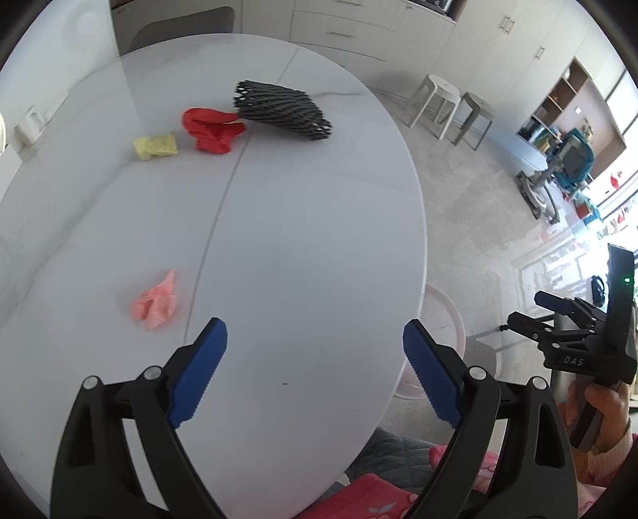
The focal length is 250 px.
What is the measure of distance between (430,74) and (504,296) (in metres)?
1.684

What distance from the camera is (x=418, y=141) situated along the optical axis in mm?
1559

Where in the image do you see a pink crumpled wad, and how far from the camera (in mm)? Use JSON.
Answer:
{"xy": [156, 302], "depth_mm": 184}

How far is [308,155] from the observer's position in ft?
0.985

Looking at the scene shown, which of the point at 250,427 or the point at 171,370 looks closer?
the point at 171,370

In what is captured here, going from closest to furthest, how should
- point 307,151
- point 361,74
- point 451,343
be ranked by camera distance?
point 307,151, point 451,343, point 361,74

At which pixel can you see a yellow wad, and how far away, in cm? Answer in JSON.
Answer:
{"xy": [156, 147], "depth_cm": 25.2}

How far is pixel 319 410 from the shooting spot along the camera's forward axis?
192 millimetres

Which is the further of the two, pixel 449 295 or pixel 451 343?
pixel 449 295

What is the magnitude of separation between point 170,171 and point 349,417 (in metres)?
0.347

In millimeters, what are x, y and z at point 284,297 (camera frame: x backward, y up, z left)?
(-228, -35, 28)

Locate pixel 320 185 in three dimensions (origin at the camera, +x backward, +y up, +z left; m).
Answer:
(-0.283, 0.088, -0.008)

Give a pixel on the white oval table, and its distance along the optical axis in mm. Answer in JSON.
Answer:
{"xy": [298, 240], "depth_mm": 252}

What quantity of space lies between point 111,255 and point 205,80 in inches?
15.12

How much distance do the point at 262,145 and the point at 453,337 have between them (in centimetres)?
55.7

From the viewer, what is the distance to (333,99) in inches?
14.47

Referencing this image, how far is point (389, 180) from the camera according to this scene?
0.305m

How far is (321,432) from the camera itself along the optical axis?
0.603 feet

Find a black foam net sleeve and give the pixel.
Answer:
(280, 109)

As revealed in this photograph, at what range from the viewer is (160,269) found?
8.53 inches

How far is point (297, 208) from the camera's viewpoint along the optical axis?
26.7 centimetres
